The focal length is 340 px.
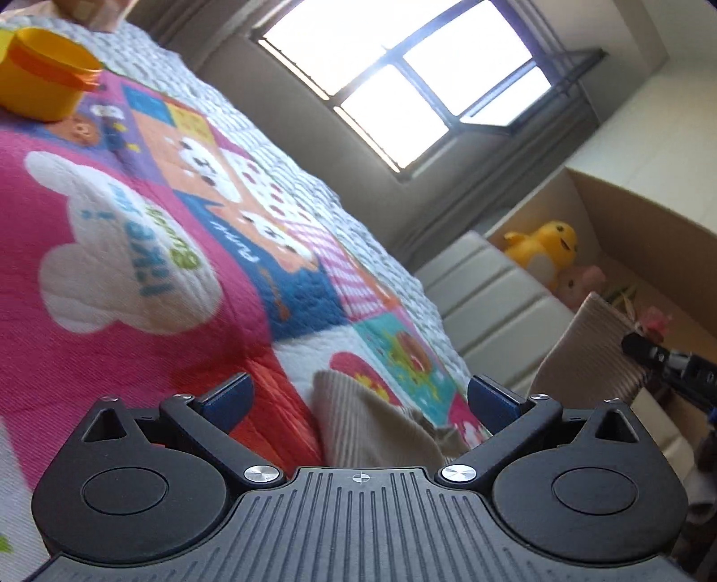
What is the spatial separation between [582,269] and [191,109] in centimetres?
150.3

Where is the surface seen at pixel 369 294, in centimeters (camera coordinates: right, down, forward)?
(1.7, -0.4, 59.4)

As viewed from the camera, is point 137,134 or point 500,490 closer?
point 500,490

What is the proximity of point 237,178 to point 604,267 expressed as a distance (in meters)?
1.670

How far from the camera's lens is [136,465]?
0.176ft

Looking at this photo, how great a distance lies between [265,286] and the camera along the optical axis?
26.8cm

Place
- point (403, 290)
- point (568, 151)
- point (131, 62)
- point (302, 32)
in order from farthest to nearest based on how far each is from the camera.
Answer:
point (568, 151) → point (302, 32) → point (403, 290) → point (131, 62)

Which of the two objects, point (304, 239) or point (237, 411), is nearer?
point (237, 411)

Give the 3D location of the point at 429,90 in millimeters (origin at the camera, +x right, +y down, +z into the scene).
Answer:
(438, -1302, 1802)

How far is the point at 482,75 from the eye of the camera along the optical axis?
180.0 centimetres

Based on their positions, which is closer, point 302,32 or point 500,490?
point 500,490

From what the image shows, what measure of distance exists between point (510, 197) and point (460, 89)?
79.4cm

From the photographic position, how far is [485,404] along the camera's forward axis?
0.120m

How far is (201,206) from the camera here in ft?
1.006

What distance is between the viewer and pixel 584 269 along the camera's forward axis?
122.7cm

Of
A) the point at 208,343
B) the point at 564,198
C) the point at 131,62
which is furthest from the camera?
the point at 564,198

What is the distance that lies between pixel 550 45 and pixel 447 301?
6.886 ft

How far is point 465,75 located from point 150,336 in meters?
2.362

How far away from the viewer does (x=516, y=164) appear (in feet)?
6.169

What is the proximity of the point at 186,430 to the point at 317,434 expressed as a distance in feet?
0.507

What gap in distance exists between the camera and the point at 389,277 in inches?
34.54

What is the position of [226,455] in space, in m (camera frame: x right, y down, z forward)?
(-0.030, 0.036, 0.066)

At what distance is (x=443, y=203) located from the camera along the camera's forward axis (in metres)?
2.004
